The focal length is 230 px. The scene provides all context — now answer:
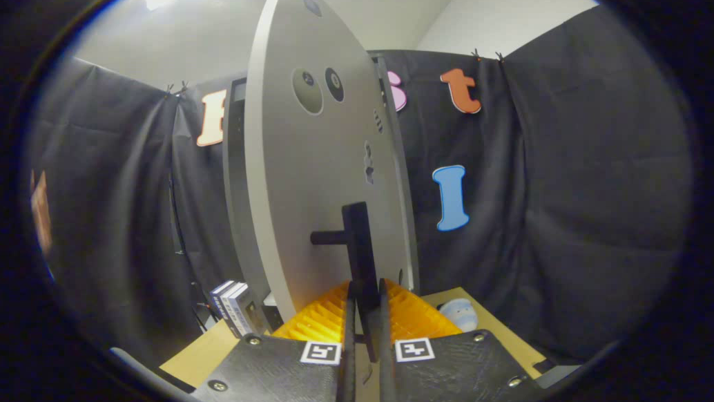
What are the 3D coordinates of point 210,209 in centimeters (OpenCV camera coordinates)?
(-61.9, 4.7, 81.8)

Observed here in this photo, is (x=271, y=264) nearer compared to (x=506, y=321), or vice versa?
(x=271, y=264)

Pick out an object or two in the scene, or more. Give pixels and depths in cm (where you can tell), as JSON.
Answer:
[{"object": "pale blue toy", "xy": [460, 312], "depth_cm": 59.8}, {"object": "wooden table", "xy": [197, 357]}, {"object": "grey cabinet door", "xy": [317, 170]}]

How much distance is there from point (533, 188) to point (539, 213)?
13.0 cm

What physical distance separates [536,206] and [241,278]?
135.1cm

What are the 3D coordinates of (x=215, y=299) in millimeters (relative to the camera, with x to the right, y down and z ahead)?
(-478, 380, 579)

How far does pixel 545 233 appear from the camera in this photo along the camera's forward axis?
73.3 cm

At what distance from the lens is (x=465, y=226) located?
2.794 ft

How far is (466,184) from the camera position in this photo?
32.88 inches

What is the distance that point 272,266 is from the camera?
111mm

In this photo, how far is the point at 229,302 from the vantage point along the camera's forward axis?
584mm

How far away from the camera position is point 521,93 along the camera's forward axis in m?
0.740

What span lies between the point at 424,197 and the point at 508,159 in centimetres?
44.8

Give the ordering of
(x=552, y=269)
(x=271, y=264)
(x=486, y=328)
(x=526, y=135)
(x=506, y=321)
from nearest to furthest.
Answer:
(x=271, y=264), (x=486, y=328), (x=552, y=269), (x=526, y=135), (x=506, y=321)

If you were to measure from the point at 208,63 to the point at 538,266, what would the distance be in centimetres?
299.6

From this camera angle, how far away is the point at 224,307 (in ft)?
1.922

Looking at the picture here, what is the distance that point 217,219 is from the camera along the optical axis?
823mm

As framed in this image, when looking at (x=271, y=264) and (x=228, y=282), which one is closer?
(x=271, y=264)
